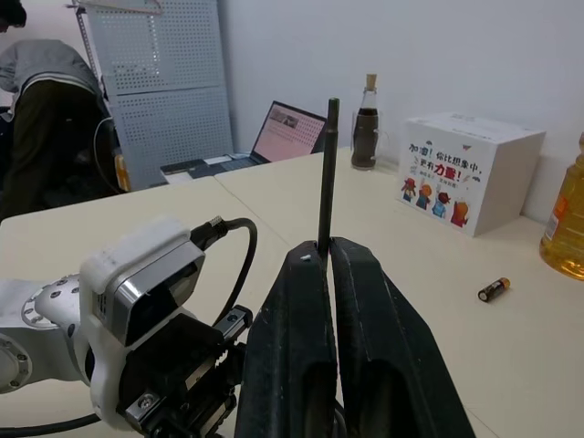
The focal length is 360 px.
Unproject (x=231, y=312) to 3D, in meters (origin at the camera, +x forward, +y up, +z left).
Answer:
(0.207, -0.054, 0.033)

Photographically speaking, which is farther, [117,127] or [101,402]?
[117,127]

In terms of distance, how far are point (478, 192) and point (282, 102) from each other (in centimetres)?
82.7

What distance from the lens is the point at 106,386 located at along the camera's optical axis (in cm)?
16.3

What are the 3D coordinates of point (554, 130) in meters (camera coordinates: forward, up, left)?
(0.534, 0.135, -0.402)

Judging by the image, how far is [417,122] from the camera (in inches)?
23.60

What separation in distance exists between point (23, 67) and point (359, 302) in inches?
69.07

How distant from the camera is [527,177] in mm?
556

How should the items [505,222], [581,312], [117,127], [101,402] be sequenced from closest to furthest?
[101,402]
[581,312]
[505,222]
[117,127]

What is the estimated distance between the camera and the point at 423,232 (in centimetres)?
56.0

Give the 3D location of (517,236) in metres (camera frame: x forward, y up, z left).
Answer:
(0.543, -0.027, -0.352)

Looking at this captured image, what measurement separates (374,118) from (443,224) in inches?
11.32

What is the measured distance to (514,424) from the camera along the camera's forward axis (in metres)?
0.292

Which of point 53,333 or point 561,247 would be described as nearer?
point 53,333

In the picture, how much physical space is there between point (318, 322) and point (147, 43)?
4.996 ft

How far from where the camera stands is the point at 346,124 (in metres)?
0.950

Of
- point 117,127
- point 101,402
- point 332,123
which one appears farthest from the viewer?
point 117,127

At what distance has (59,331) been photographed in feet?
0.651

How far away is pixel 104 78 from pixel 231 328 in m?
1.413

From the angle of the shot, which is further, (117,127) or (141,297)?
(117,127)

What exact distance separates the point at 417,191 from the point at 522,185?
157 mm

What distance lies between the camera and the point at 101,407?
0.166 meters

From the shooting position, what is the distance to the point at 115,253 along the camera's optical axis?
14.1cm
